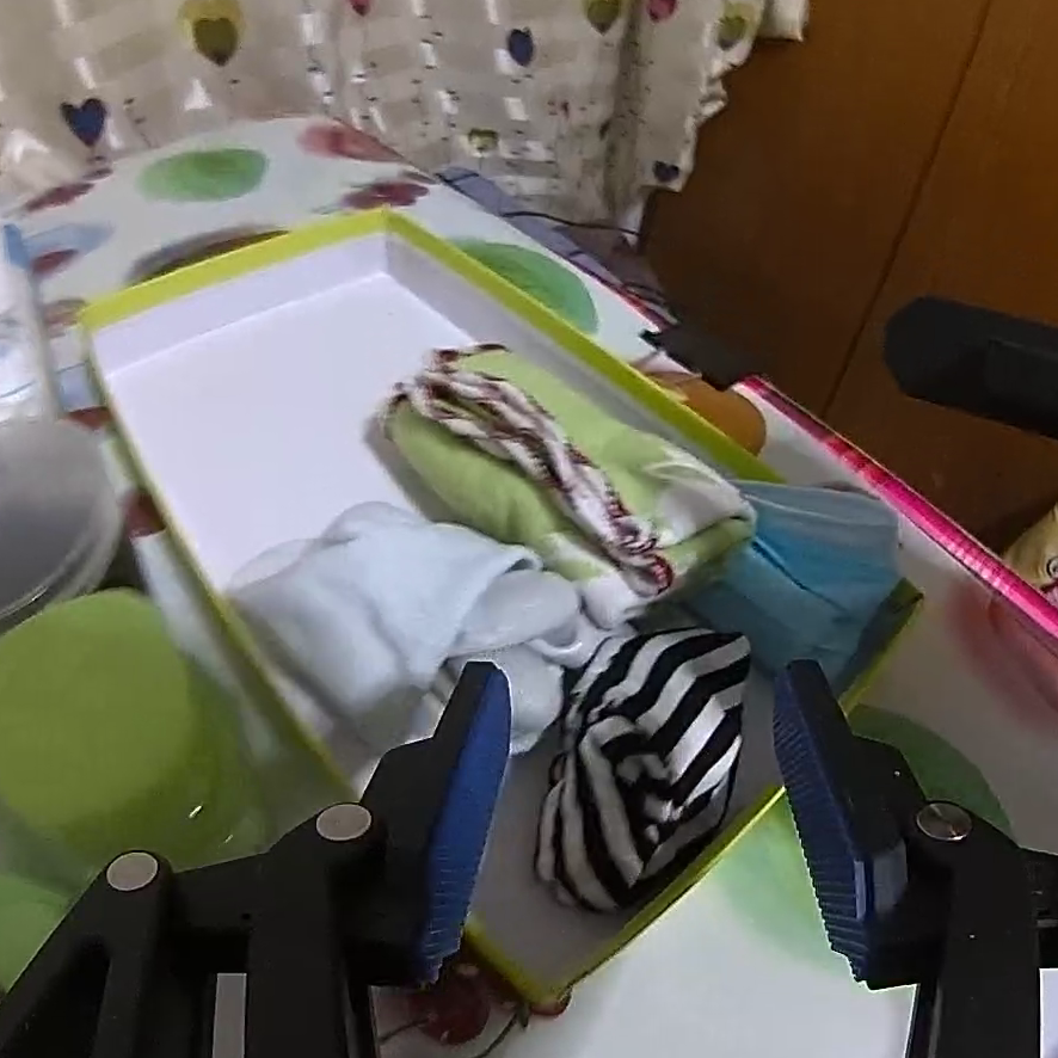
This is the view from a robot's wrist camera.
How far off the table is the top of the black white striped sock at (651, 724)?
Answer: 0.038 metres
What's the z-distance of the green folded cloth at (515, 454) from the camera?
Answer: 0.190 metres
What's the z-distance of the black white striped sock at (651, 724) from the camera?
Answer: 0.154 metres
